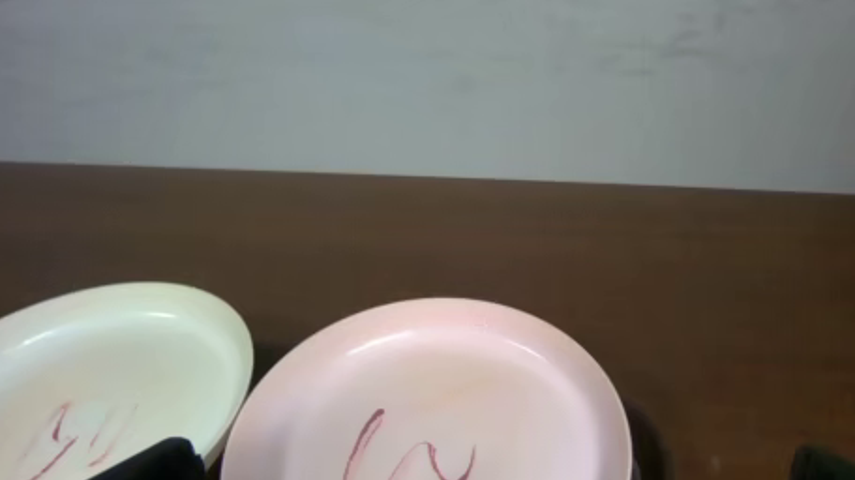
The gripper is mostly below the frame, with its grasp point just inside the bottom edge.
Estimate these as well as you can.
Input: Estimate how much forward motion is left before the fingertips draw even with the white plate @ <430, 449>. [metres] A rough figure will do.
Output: 0.15 metres from the fingertips.
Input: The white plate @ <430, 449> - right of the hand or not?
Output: nope
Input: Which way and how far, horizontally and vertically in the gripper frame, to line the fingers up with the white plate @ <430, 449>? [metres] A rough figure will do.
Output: Move 0.03 metres to the left and 0.14 metres down.
